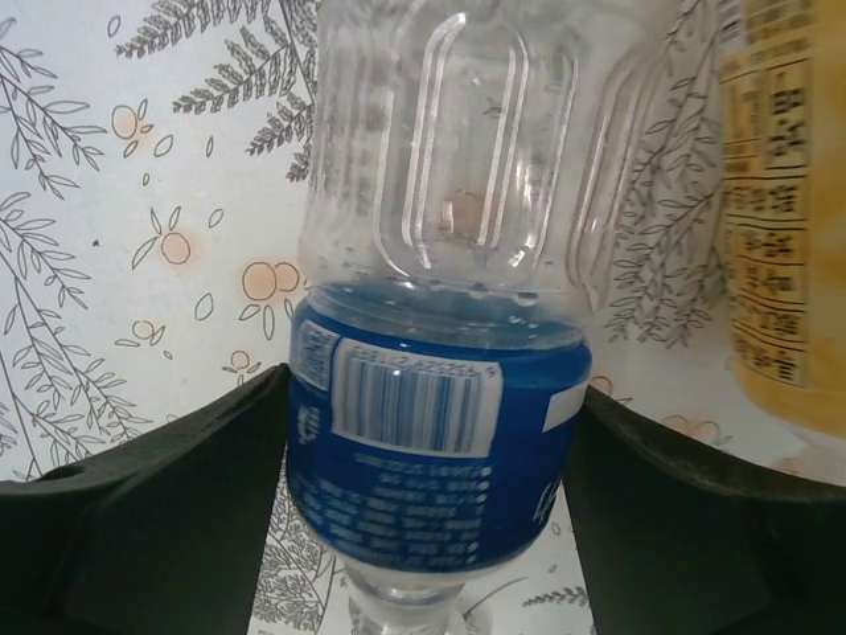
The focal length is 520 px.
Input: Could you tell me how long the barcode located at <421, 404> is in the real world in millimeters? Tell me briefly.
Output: Roughly 31 millimeters at its longest.
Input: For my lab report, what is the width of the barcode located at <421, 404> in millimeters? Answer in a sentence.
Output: I'd estimate 18 millimeters.
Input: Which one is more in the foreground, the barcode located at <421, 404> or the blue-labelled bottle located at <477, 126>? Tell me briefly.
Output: Closer: the barcode
